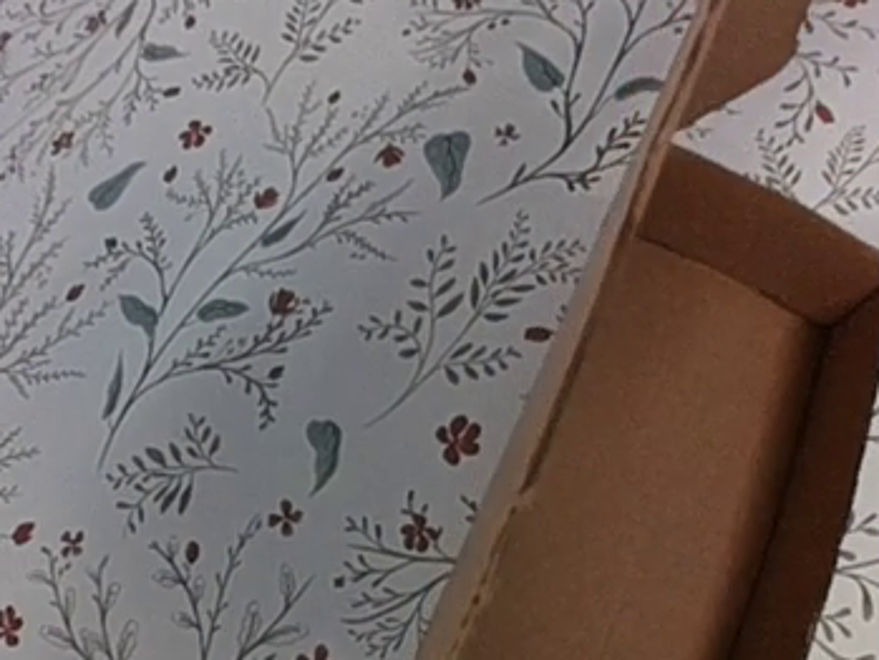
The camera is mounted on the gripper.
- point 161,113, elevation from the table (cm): 0
